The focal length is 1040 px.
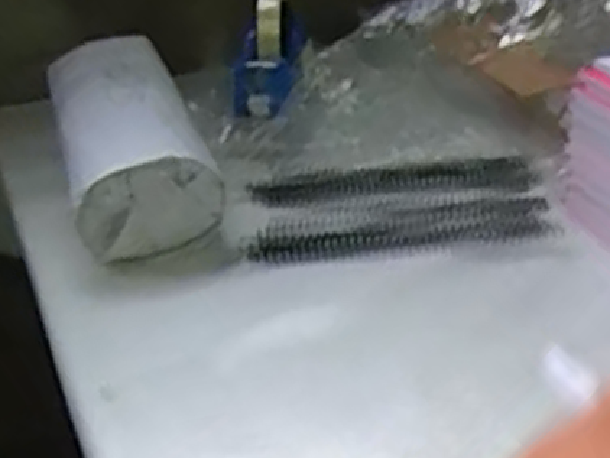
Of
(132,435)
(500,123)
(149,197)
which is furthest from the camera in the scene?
(500,123)

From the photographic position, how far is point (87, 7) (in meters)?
1.10

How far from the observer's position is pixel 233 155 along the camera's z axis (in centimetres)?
85.0

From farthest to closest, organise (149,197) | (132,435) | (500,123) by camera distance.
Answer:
(500,123), (149,197), (132,435)

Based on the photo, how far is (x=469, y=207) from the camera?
2.677 ft

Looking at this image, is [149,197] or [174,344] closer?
[174,344]

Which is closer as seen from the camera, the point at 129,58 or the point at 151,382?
the point at 151,382

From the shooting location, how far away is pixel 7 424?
48.72 inches

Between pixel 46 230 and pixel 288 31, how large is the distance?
1.025 ft

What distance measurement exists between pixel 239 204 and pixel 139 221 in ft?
0.30

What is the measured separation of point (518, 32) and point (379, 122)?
5.65 inches

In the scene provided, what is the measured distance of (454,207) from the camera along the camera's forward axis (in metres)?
0.81

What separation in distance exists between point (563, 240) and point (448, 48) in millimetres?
179

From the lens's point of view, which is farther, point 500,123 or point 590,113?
point 500,123

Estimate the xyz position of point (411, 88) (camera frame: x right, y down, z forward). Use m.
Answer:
(0.090, -0.119, 0.879)

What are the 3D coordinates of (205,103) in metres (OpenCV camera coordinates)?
(-0.085, -0.109, 0.896)

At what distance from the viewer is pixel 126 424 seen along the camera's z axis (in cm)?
62.1

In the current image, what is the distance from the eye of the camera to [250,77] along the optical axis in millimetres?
897

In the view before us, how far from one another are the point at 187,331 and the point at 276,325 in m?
0.06

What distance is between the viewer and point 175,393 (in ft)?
2.08

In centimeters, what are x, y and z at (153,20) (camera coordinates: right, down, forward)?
(-18.1, -24.9, 124.1)

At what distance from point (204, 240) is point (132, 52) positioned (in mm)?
192

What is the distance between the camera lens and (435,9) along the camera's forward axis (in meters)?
0.85
